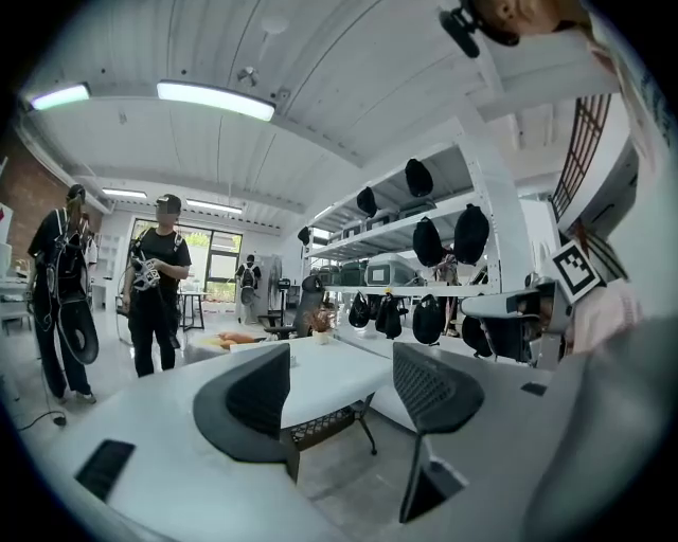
Taking depth into account, the point at <381, 272> and the point at <474, 260> are 60.8 centimeters apart.
Taking depth into account, the point at <259, 196> and the point at <309, 397> are 360.8 centimeters apart.
Taking depth into account, the point at <226, 328> and the point at <350, 172> are 383.8 centimeters apart.
The camera sees the point at <350, 172> at a depth of 230.8 centimeters.
The point at <381, 272> has a depth from the camera of 112.7 centimeters.
Between the point at <226, 328> and the point at <309, 397>, the nearer to the camera turns out to be the point at <309, 397>.
